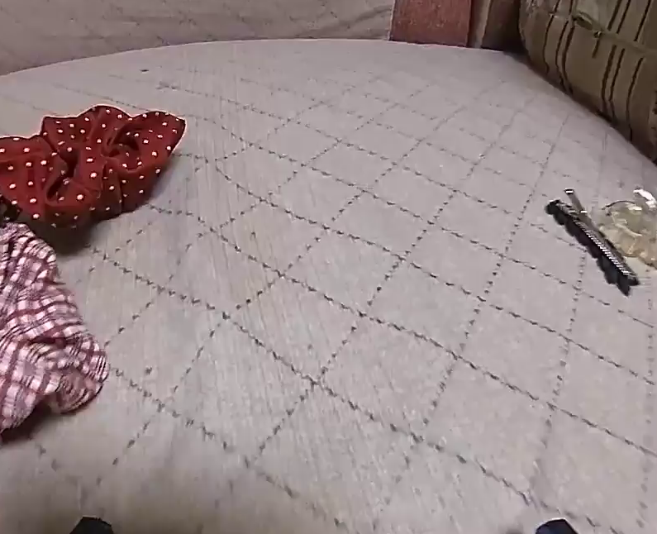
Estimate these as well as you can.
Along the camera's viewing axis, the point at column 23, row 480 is twelve centimetres out.
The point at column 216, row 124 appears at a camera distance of twenty-eight centimetres.
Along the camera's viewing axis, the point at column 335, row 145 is twenty-seven centimetres out.
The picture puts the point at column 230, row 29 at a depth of forty-six centimetres.
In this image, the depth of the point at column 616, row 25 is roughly thirty-three centimetres.
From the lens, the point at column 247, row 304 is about seventeen centimetres away.
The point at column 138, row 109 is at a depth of thirty centimetres.
